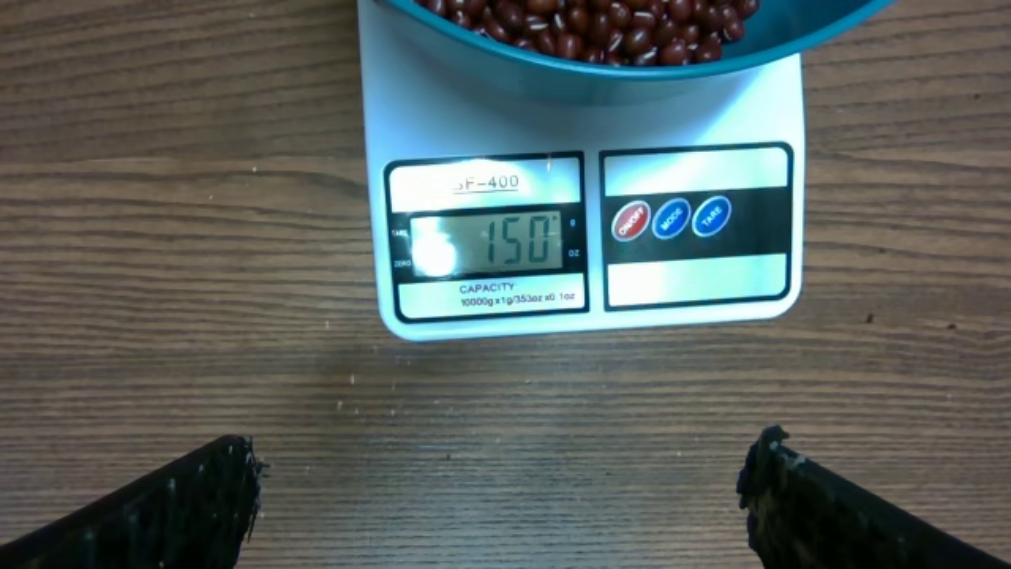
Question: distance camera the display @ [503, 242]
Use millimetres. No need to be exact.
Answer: The depth of the display @ [503, 242] is 179 millimetres.

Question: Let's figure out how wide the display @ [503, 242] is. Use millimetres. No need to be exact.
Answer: The display @ [503, 242] is approximately 20 millimetres in width.

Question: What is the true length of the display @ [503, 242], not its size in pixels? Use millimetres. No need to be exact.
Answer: The true length of the display @ [503, 242], not its pixel size, is 51 millimetres.

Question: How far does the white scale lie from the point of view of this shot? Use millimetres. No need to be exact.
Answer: From where the picture was taken, the white scale is about 178 millimetres away.

